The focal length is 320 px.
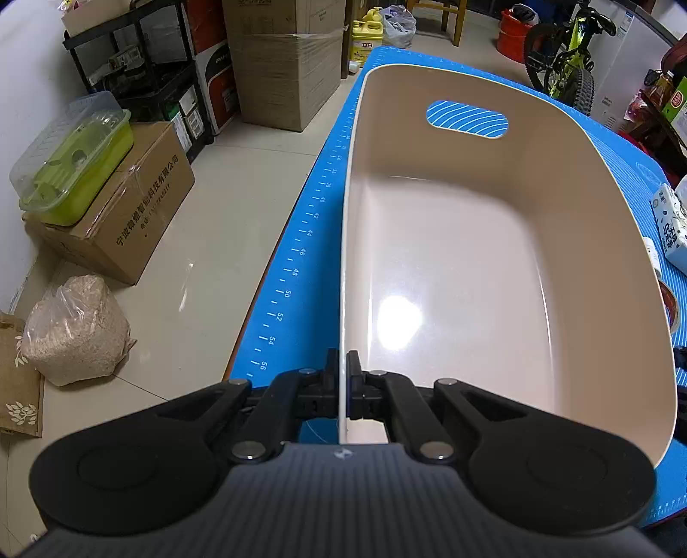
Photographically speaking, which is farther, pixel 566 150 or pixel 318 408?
pixel 566 150

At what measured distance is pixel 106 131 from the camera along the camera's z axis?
1.767 feet

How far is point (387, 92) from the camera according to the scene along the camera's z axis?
23.0 centimetres

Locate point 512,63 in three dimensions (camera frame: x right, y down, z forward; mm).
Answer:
(1071, -1416, 1508)

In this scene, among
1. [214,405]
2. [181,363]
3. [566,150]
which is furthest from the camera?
[181,363]

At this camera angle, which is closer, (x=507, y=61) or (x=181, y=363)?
(x=181, y=363)

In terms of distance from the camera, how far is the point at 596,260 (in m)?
0.200

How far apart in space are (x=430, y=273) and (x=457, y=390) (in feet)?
0.613

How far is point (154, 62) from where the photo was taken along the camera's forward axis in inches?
26.94

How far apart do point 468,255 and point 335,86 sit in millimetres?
1131

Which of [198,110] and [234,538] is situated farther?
[198,110]

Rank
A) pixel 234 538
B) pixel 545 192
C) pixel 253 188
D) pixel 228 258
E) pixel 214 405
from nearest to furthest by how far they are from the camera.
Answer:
pixel 234 538, pixel 214 405, pixel 545 192, pixel 228 258, pixel 253 188

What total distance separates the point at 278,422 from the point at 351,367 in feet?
0.164

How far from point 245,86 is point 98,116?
505 millimetres

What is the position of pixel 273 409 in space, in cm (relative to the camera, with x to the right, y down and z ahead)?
(-1.9, 3.3, 7.7)

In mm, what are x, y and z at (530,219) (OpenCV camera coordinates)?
(189, -64, 288)

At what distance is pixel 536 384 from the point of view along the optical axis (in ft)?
0.720

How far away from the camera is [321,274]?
0.257 meters

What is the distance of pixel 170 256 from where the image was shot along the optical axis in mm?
768

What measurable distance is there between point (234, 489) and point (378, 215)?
0.857 feet

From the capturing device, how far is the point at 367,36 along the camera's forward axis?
43.62 inches

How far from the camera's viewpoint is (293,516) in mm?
41

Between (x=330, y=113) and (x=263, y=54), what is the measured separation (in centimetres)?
36.9
